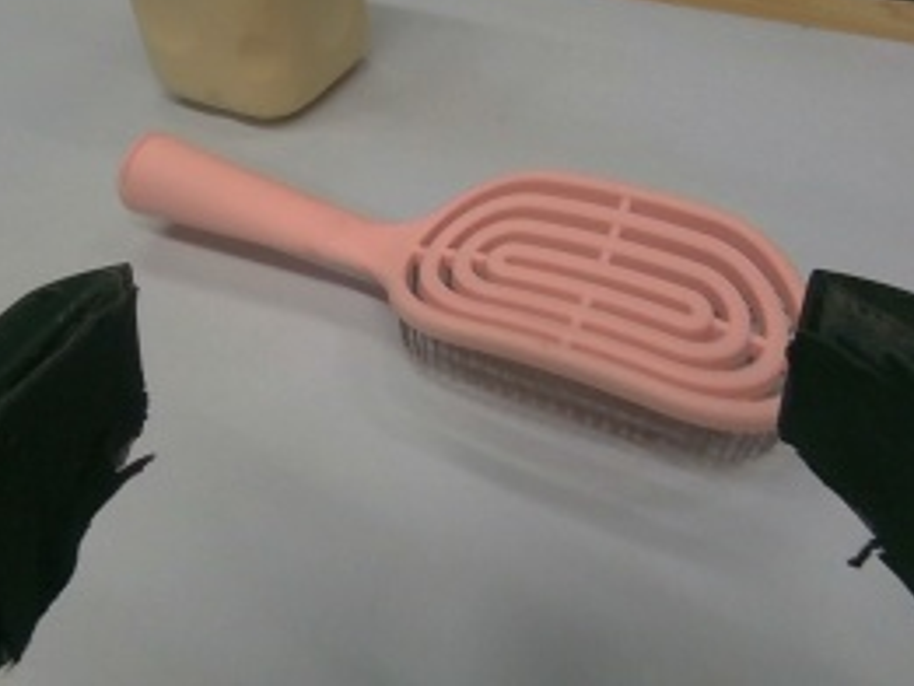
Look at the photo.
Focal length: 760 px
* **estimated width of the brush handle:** 2.2cm
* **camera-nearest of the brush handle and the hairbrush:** the hairbrush
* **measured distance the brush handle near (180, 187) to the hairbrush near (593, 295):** 14.0cm
